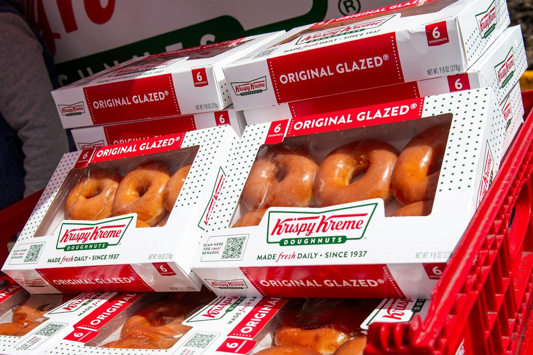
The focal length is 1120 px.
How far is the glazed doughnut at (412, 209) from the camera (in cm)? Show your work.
Edge pixels: (392, 214), (430, 211)
True size ≈ 3.7 cm
Size in pixels = √((430 - 392)² + (214 - 211)²) = 38 px
Distance from the camera = focal length × true size / size in pixels = 1120 × 3.7 / 38 = 109.1 cm
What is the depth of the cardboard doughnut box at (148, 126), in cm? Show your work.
Edge pixels: (72, 135), (244, 120)
True size ≈ 20.7 cm
Size in pixels = √((244 - 72)² + (135 - 120)²) = 173 px
Distance from the camera = focal length × true size / size in pixels = 1120 × 20.7 / 173 = 134.0 cm
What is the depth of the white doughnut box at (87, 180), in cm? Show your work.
Edge pixels: (2, 269), (237, 135)
True size ≈ 29.6 cm
Size in pixels = √((237 - 2)² + (269 - 135)²) = 271 px
Distance from the camera = focal length × true size / size in pixels = 1120 × 29.6 / 271 = 122.3 cm
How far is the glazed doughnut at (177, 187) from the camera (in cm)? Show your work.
Edge pixels: (189, 164), (168, 212)
True size ≈ 5.8 cm
Size in pixels = √((189 - 168)² + (212 - 164)²) = 52 px
Distance from the camera = focal length × true size / size in pixels = 1120 × 5.8 / 52 = 124.9 cm
